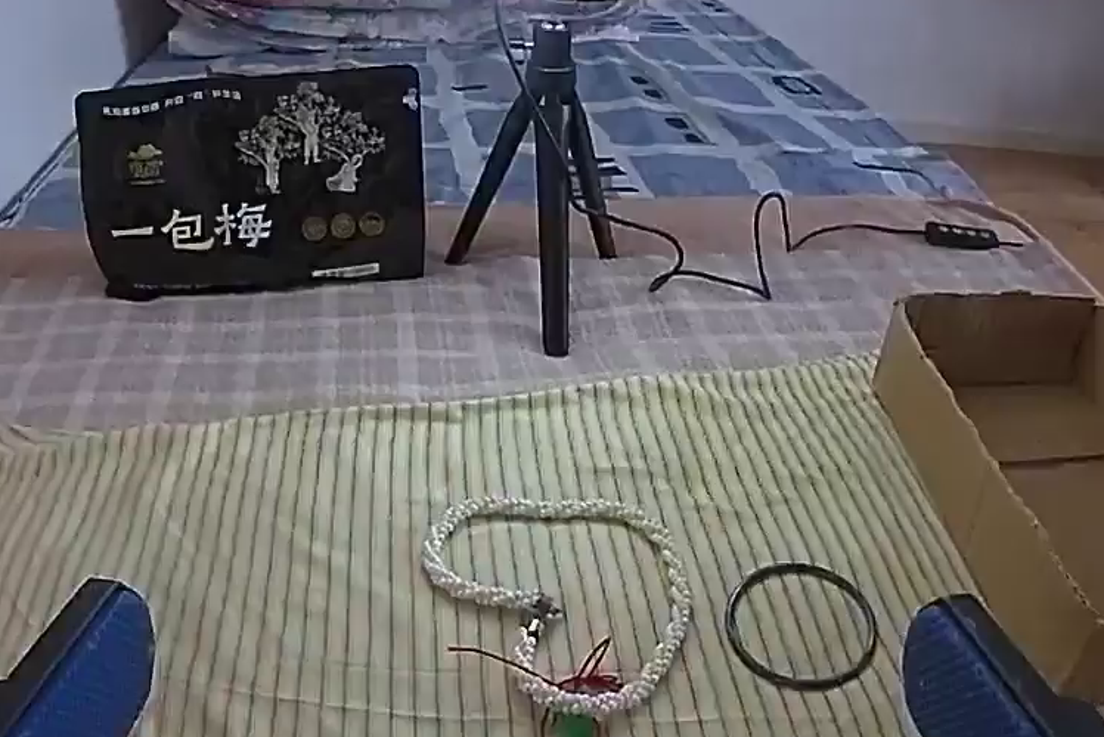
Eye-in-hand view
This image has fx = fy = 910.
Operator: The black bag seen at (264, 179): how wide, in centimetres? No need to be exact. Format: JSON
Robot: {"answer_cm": 14}
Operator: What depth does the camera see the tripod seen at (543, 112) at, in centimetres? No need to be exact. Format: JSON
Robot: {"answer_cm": 55}
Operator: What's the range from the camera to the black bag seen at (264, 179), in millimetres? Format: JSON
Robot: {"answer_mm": 579}
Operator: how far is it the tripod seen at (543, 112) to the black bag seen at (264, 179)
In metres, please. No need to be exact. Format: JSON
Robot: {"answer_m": 0.19}
